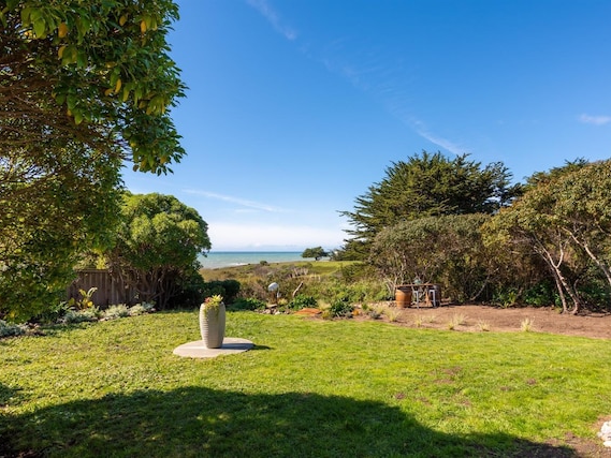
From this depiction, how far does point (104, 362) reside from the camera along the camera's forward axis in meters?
5.80

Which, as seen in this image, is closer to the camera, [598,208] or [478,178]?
[598,208]

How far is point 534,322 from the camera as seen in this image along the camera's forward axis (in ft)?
29.6

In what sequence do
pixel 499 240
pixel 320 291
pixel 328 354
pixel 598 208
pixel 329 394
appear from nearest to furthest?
1. pixel 329 394
2. pixel 328 354
3. pixel 598 208
4. pixel 499 240
5. pixel 320 291

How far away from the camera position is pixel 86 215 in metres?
3.12

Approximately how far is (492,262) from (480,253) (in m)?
0.50

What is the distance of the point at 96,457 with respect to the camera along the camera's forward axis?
2953mm

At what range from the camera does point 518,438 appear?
3.10 meters

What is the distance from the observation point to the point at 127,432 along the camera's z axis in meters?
3.37

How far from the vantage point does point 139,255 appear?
11030 millimetres

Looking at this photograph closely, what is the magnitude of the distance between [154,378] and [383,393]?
323 centimetres

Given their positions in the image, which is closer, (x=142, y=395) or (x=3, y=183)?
(x=3, y=183)

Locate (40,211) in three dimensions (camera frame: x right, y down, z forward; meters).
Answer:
(-2.37, -0.15, 3.09)

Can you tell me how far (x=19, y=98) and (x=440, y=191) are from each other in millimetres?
20638

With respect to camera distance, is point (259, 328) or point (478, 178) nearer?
point (259, 328)

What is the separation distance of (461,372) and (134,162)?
493 centimetres

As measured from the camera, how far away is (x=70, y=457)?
9.71 ft

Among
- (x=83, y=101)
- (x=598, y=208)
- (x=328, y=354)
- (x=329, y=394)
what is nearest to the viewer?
(x=83, y=101)

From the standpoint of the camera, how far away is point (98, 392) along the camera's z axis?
4.47 meters

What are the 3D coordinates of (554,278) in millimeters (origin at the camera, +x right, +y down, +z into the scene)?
(8276, 1642, 11161)

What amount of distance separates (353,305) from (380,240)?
3.10 metres

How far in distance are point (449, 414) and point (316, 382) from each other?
5.69 feet

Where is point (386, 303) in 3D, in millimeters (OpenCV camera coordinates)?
(3124, 2864, 13108)
